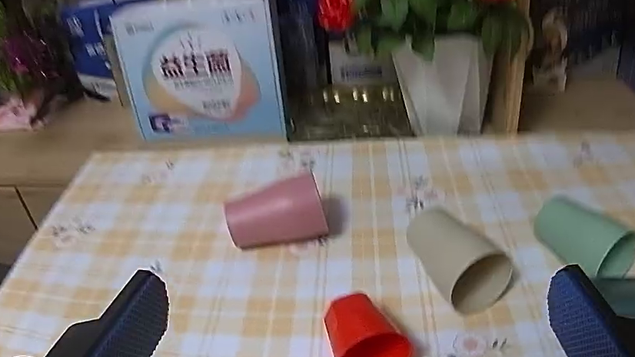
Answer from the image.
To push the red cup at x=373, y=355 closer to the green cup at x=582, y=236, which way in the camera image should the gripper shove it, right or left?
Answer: right
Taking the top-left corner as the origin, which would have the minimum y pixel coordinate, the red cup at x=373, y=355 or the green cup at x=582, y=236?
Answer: the green cup
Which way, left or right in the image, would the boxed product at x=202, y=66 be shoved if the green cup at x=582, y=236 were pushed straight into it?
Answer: left
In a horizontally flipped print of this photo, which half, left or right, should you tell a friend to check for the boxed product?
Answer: right
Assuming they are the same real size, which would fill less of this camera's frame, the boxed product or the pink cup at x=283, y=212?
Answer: the boxed product
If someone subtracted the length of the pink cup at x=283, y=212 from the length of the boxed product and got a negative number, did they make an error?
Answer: yes
